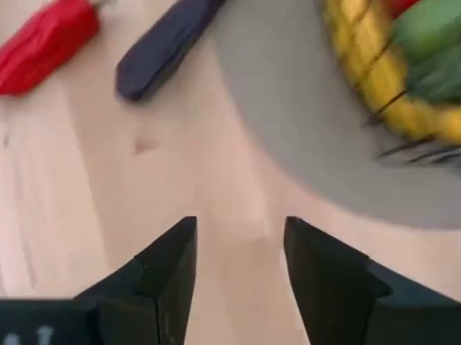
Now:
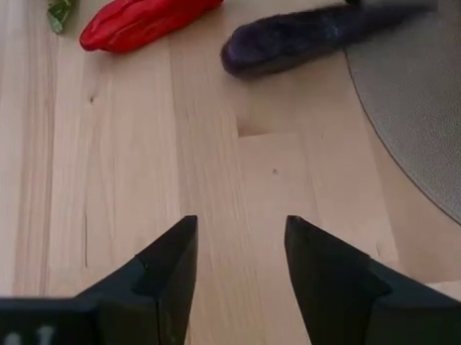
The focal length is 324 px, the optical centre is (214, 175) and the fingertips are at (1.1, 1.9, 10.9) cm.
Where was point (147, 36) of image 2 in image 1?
[40, 73]
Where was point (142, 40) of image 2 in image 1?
[36, 78]
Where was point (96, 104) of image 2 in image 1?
[11, 148]
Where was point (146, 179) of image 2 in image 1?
[68, 205]
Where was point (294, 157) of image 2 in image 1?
[184, 162]
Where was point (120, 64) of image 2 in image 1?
[23, 102]
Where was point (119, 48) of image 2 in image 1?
[17, 90]
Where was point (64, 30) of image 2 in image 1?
out of view
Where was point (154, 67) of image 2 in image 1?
[53, 100]
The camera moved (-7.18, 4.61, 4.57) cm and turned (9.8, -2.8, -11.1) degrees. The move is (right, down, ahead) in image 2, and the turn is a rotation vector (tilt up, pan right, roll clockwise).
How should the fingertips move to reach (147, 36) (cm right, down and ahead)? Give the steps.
In image 1: (40, 73)
Lens distortion: small
Corrected for the turn = (40, 73) rotated by (-9.8, 2.8, 11.1) degrees = (83, 105)
Shift in y = 105 − 36 = 69 px
Pixels from centre = 105 − 175 = -70 px
Depth = (focal length × move down − pixels from centre × move ahead) / shift = (324 × 4.61 − (-70) × 4.57) / 69 = (1493.64 − (-319.9)) / 69 = 1813.54 / 69 = 26.3 cm
Right of the camera = (x − centre x) × depth / focal length = (147 − 214) × 26.3 / 324 = -5.4 cm
Down from the camera = (y − centre y) × depth / focal length = (36 − 175) × 26.3 / 324 = -11.3 cm
From the fingertips = (right, down, depth) − fingertips = (-5.4, -11.3, 26.3) − (1.1, 1.9, 10.9) = (-6.5, -13.2, 15.4) cm
Is that point where the fingertips would close? no
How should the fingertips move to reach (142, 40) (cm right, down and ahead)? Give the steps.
In image 1: (36, 78)
Lens distortion: small
Corrected for the turn = (36, 78) rotated by (-9.8, 2.8, 11.1) degrees = (78, 109)
Shift in y = 109 − 40 = 69 px
Pixels from centre = 109 − 175 = -66 px
Depth = (focal length × move down − pixels from centre × move ahead) / shift = (324 × 4.61 − (-66) × 4.57) / 69 = (1493.64 − (-301.62)) / 69 = 1795.26 / 69 = 26.0 cm
Right of the camera = (x − centre x) × depth / focal length = (142 − 214) × 26.0 / 324 = -5.8 cm
Down from the camera = (y − centre y) × depth / focal length = (40 − 175) × 26.0 / 324 = -10.8 cm
From the fingertips = (right, down, depth) − fingertips = (-5.8, -10.8, 26.0) − (1.1, 1.9, 10.9) = (-6.9, -12.7, 15.1) cm
Is that point where the fingertips would close? no
